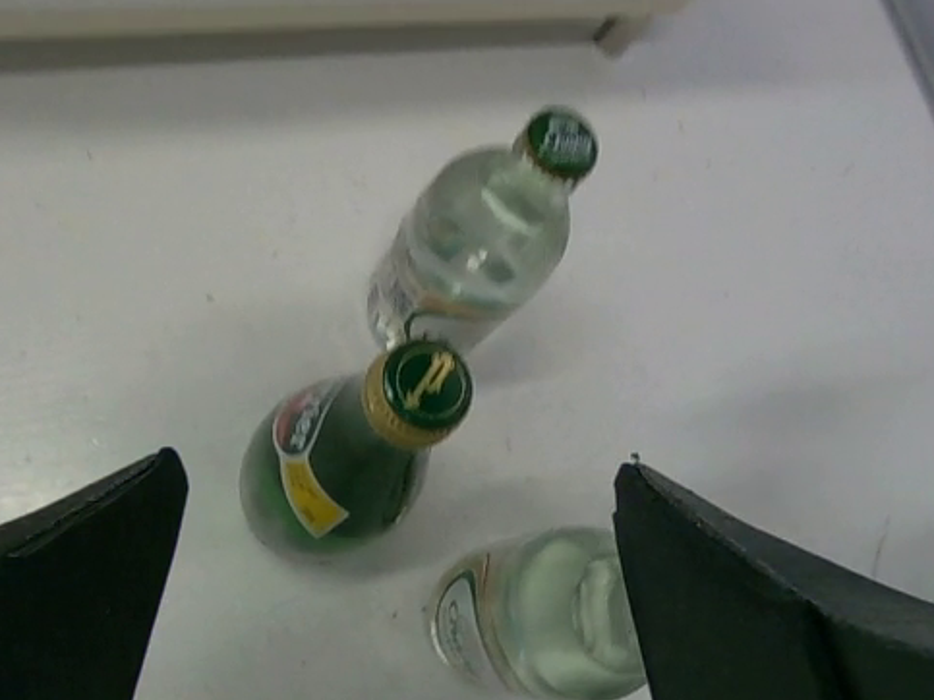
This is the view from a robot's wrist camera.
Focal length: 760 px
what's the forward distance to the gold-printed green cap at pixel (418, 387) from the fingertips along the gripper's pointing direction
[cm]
4.2

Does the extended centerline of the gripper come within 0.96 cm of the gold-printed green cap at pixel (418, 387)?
nope

